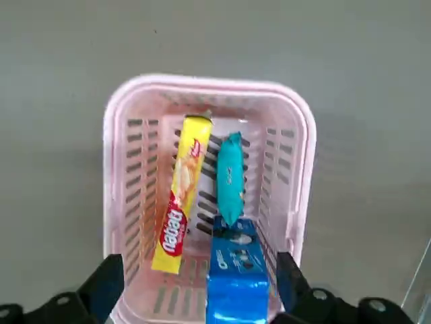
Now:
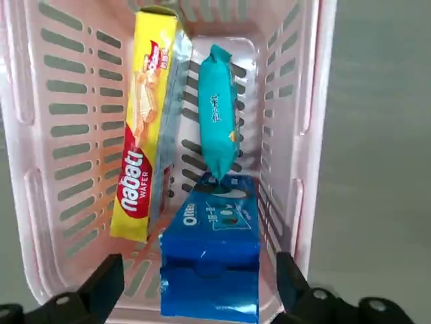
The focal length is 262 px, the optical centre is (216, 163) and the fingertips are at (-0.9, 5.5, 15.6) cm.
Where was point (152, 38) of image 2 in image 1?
[195, 136]
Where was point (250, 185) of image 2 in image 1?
[251, 229]
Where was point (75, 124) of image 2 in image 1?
[135, 191]
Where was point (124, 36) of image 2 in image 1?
[161, 116]
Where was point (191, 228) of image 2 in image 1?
[226, 271]
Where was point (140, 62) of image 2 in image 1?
[185, 152]
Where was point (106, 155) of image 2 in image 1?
[146, 207]
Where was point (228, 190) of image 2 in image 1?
[238, 235]
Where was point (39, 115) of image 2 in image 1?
[122, 191]
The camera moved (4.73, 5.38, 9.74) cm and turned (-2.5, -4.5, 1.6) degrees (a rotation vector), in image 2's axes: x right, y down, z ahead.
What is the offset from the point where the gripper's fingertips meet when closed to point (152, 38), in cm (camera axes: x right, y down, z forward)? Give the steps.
Match in image 1: (195, 136)
Lens distortion: small
Corrected for the turn = (195, 136) rotated by (2.5, 4.5, -1.6) degrees = (215, 125)
Disparity in y = 125 - 38 = 87 px
Pixels from centre = 125 - 163 = -38 px
Depth = (focal length · move down - pixels from centre · move ahead) / disparity = (262 · 5.38 - (-38) · 9.74) / 87 = (1409.56 - (-370.12)) / 87 = 1779.68 / 87 = 20.5 cm
Right of the camera = (x - centre x) · depth / focal length = (152 - 216) · 20.5 / 262 = -5.0 cm
Down from the camera = (y - centre y) · depth / focal length = (38 - 163) · 20.5 / 262 = -9.8 cm
From the fingertips = (right, down, depth) - fingertips = (-5.0, -9.8, 20.5) - (-0.9, 5.5, 15.6) = (-4.1, -15.3, 4.9) cm
Between the fingers? no
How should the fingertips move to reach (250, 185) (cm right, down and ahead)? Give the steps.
Match in image 1: (251, 229)
Lens distortion: small
Corrected for the turn = (251, 229) rotated by (2.5, 4.5, -1.6) degrees = (273, 217)
Disparity in y = 217 - 185 = 32 px
Pixels from centre = 217 - 163 = 54 px
Depth = (focal length · move down - pixels from centre · move ahead) / disparity = (262 · 5.38 - 54 · 9.74) / 32 = (1409.56 - 525.96) / 32 = 883.6 / 32 = 27.6 cm
Right of the camera = (x - centre x) · depth / focal length = (250 - 216) · 27.6 / 262 = 3.6 cm
Down from the camera = (y - centre y) · depth / focal length = (185 - 163) · 27.6 / 262 = 2.3 cm
From the fingertips = (right, down, depth) - fingertips = (3.6, 2.3, 27.6) - (-0.9, 5.5, 15.6) = (4.5, -3.2, 12.0) cm
Between the fingers? no
